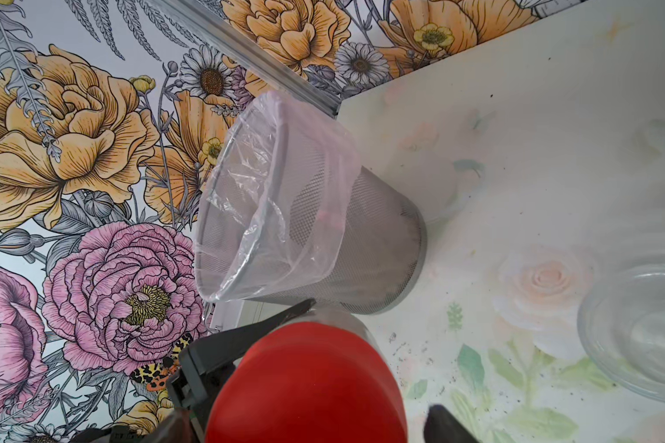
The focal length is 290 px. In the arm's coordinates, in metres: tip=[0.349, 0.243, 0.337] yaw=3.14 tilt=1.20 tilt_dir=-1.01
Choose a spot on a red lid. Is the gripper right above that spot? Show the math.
Red lid: at (307, 436)
Where the gripper would land: (308, 418)
Offset right in the image ~ 0.011 m
Offset up in the image ~ -0.004 m
Image right, in the arm's axes = (cos(yaw), sin(yaw)) = (cos(3.14), sin(3.14)) = (-1.000, 0.002)
Image up, in the arm's axes = (-sin(yaw), cos(yaw)) = (-0.002, -1.000)
Move = offset right * image right + offset up * image up = 0.011 * (-1.000, 0.002) + (-0.004) * (-0.002, -1.000) = (-0.011, 0.004) m
New position = tip + move = (0.349, 0.243) + (-0.011, 0.004) = (0.338, 0.247) m
Distance to move = sqrt((-0.011)**2 + 0.004**2) = 0.012 m
Lined up (within 0.02 m)? 0.012 < 0.02, so yes
